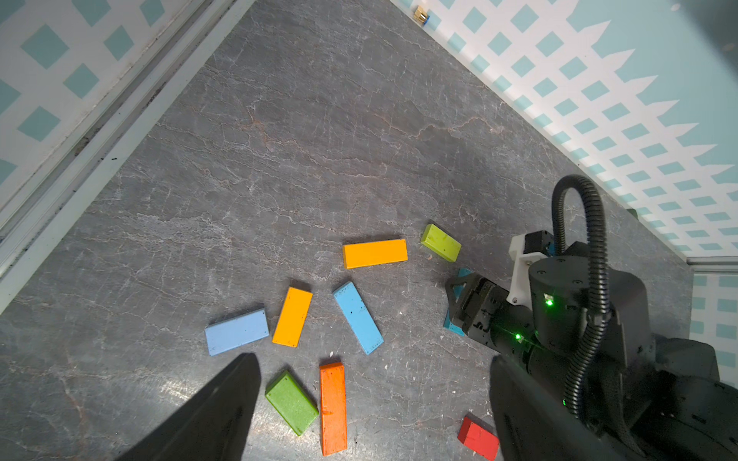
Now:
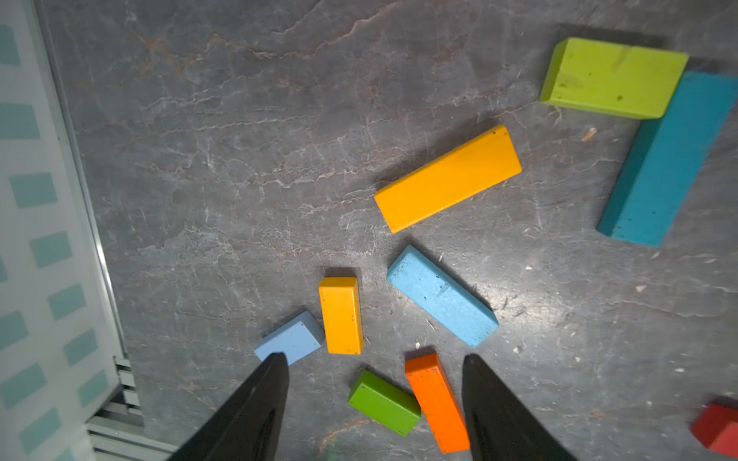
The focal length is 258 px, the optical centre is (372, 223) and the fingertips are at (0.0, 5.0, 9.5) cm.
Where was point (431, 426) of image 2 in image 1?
[322, 428]
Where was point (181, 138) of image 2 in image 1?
[241, 167]
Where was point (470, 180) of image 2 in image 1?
[386, 256]
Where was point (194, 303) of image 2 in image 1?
[159, 276]
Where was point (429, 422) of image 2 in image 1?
[322, 424]
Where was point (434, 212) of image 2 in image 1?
[367, 265]
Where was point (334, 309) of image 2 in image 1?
[292, 308]
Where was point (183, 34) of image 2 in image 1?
[277, 130]
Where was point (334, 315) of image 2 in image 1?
[291, 311]
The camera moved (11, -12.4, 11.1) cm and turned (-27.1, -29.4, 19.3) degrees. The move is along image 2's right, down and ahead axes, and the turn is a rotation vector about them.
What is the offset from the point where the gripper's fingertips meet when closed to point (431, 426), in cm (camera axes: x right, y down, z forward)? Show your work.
Match in image 1: (322, 428)
Lens distortion: small
Corrected for the turn = (322, 428) rotated by (27.1, 29.4, -19.3) degrees = (498, 267)
Parallax in y = 267 - 426 = -159 px
Pixels from centre = 267 - 223 = 44 px
Depth = (focal length × move down - pixels from centre × move ahead) / parallax = (258 × (-12.4) - 44 × 11.1) / (-159) = (-3199.2 - 488.4) / (-159) = -3687.6 / (-159) = 23.2 cm
Right of the camera ≈ 5.3 cm
Down from the camera ≈ 17.1 cm
Offset = (right, down, depth) - fingertips = (5.3, 17.1, 23.2) - (0.0, 5.0, 9.5) = (5.3, 12.1, 13.7) cm
Is that point where the fingertips would close? no
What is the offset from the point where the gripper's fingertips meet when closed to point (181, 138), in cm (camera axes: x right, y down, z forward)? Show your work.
Match in image 1: (241, 167)
Lens distortion: small
Corrected for the turn = (241, 167) rotated by (27.1, 29.4, -19.3) degrees = (340, 64)
Parallax in x = 340 - 181 = 159 px
Pixels from centre = 340 - 372 = -32 px
Depth = (focal length × move right - pixels from centre × move ahead) / parallax = (258 × 11 - (-32) × 11.1) / 159 = (2838 - (-355.2)) / 159 = 3193.2 / 159 = 20.1 cm
Right of the camera ≈ -14.9 cm
Down from the camera ≈ -6.3 cm
Offset = (right, down, depth) - fingertips = (-14.9, -6.3, 20.1) - (0.0, 5.0, 9.5) = (-14.9, -11.3, 10.6) cm
Is that point where the fingertips would close? no
